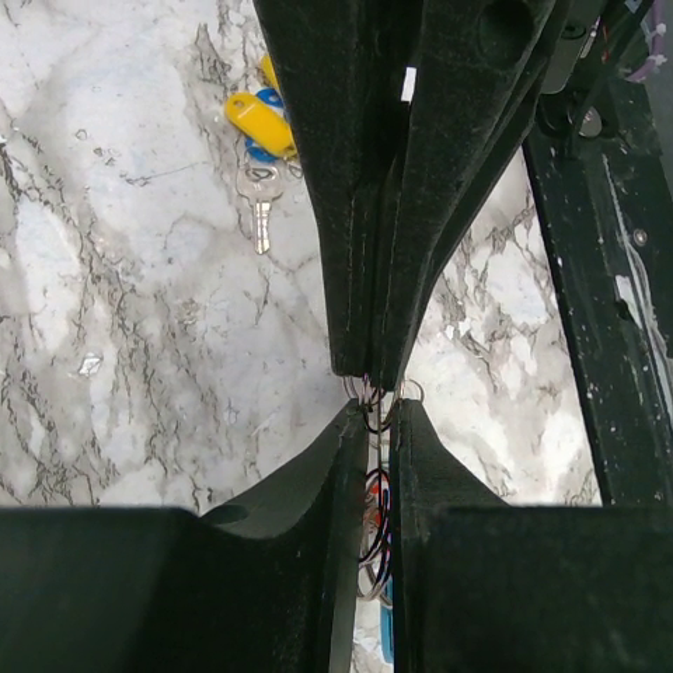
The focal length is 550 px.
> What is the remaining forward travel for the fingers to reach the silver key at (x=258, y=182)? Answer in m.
Looks like 0.186 meters.
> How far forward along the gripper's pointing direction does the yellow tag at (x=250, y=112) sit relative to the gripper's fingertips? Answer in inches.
8.7 inches from the fingertips.
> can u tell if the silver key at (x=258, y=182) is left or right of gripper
Going by the photo, left.
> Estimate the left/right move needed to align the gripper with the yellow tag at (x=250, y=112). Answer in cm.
My estimate is 8.1 centimeters to the left.
